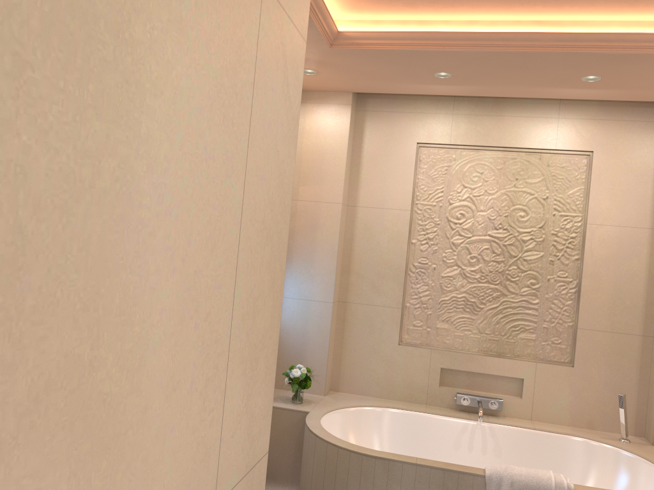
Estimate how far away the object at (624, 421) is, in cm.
323.0
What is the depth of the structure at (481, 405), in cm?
344.0
